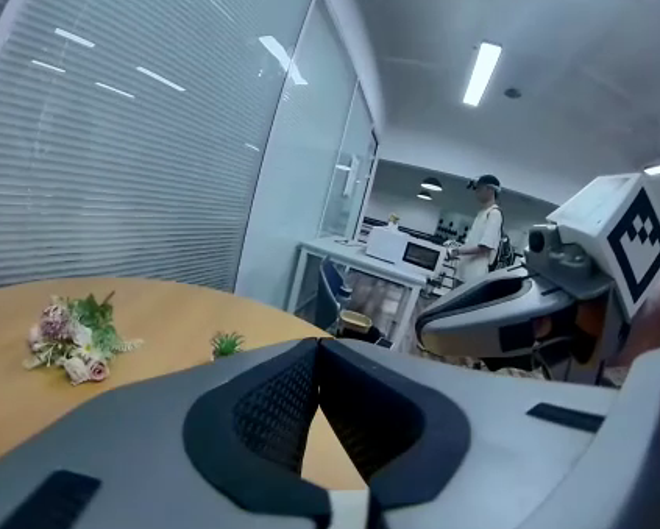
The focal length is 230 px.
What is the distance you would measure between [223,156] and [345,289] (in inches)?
37.56

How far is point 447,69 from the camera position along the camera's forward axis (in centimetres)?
260.9

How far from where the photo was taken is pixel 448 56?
2.377 metres

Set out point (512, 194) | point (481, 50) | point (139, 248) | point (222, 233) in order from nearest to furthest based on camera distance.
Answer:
point (139, 248) → point (222, 233) → point (481, 50) → point (512, 194)

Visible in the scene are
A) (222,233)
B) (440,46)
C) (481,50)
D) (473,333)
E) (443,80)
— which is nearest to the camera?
(473,333)

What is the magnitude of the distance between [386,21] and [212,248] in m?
3.384

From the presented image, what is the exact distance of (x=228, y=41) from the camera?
2.119ft

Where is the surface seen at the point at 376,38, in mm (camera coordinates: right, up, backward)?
(625, 2715, -2064)

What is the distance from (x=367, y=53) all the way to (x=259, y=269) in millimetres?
2573

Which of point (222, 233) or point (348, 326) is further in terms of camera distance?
point (348, 326)

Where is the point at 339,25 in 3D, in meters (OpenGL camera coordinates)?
(0.103, 1.832, -1.273)

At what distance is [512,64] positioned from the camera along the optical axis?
2.178 metres

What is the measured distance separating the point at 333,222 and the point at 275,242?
118.4cm

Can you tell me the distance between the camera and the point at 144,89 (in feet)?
1.554

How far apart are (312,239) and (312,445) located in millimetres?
1886

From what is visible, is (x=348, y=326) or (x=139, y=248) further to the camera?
(x=348, y=326)

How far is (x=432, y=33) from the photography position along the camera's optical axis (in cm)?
203.7

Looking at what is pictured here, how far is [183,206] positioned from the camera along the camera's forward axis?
806mm

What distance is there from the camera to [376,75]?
8.293ft

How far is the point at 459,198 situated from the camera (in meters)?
4.457

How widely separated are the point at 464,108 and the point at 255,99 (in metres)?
4.234

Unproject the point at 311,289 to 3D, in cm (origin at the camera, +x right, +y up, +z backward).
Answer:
(-18.3, -25.0, -233.6)

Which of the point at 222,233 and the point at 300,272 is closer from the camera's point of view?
the point at 222,233
